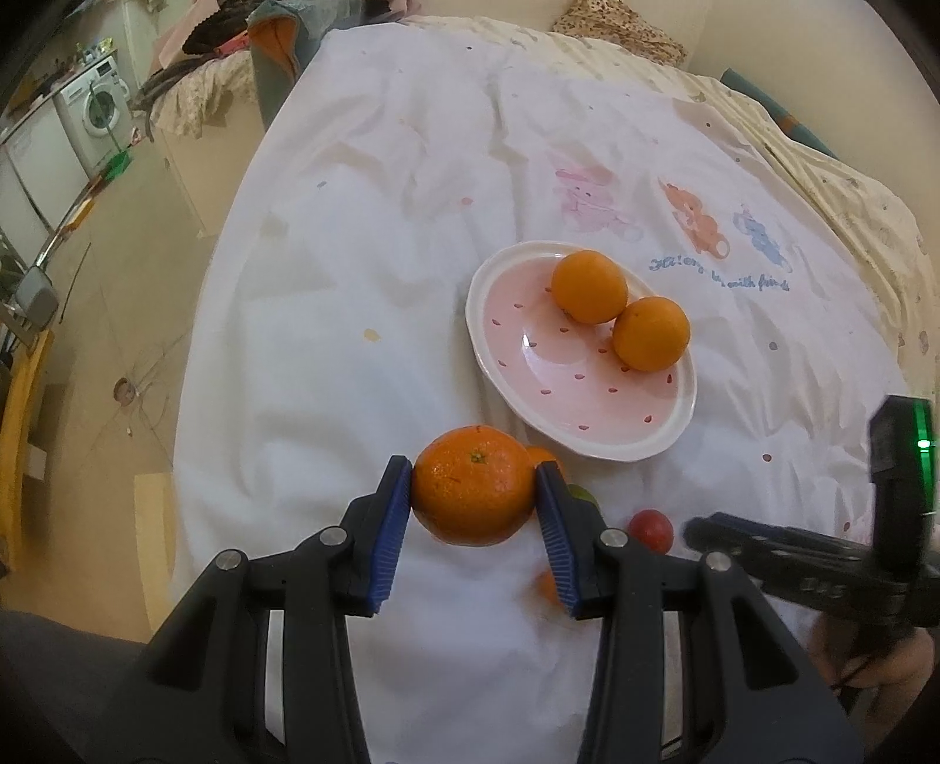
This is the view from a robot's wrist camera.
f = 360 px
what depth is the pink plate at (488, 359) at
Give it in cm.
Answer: 22.8 centimetres.
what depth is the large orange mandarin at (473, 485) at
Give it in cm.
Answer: 10.3 centimetres.
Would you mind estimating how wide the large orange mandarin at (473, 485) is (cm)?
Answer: 4.1 centimetres.
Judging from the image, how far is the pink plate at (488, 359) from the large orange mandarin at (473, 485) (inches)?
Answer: 5.2 inches.
